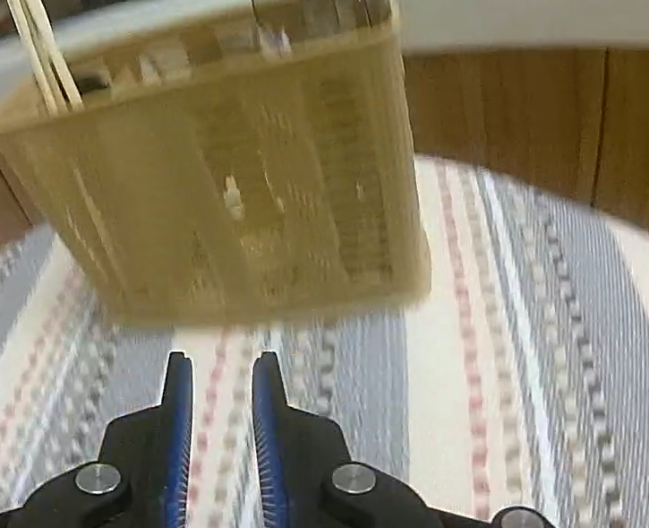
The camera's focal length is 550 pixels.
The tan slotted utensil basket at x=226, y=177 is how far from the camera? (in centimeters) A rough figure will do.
The camera is 22 centimeters from the tan slotted utensil basket at x=226, y=177.
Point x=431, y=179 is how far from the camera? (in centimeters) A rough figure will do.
The camera is 34 centimeters from point x=431, y=179.
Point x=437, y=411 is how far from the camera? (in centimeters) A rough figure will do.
The camera is 23 centimeters from point x=437, y=411.
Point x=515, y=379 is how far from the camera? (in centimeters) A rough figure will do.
The camera is 24 centimeters from point x=515, y=379.
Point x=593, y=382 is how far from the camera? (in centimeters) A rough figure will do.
The camera is 22 centimeters from point x=593, y=382.
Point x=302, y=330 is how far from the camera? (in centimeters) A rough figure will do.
The camera is 28 centimeters from point x=302, y=330.
